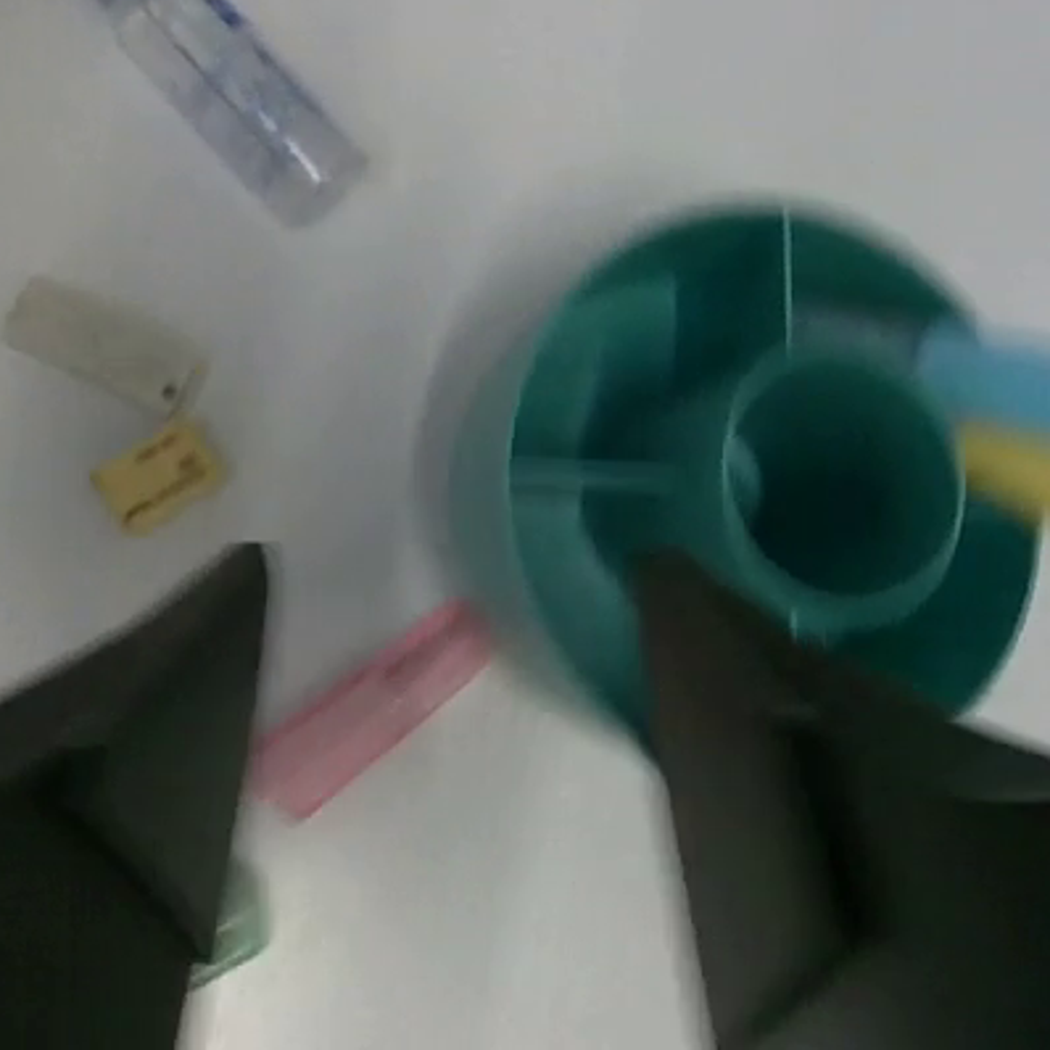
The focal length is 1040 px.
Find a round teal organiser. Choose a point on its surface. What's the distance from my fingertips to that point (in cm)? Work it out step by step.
Where the fingertips would meet: pixel (448, 581), depth ≈ 14.9 cm
Round teal organiser: pixel (879, 523), depth ≈ 25.1 cm
Ahead = object depth - fingertip depth = 25.1 - 14.9 = 10.2 cm
Right of the fingertips ≈ 10.3 cm
Down from the fingertips ≈ 0.1 cm
Distance = √(ahead² + right² + down²) = √(10.2² + 10.3² + 0.1²) = 14.5 cm
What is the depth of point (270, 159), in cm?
31.2
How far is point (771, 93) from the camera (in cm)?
38.1
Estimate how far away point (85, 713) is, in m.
0.088
